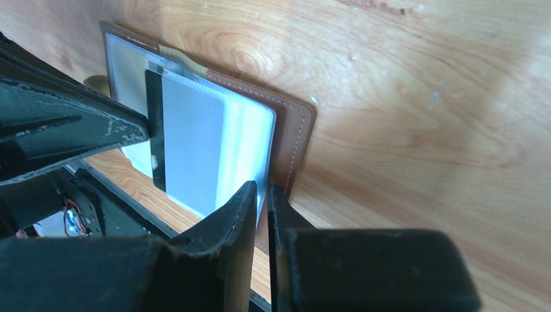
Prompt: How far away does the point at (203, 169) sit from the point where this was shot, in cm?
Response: 16.6 cm

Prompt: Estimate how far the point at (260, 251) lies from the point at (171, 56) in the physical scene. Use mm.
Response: 133 mm

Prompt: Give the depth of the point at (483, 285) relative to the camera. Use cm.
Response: 11.0 cm

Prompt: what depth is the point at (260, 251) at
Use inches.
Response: 7.3 in

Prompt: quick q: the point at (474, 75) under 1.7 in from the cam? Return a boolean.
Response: false

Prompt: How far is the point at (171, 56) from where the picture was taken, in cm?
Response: 15.6 cm

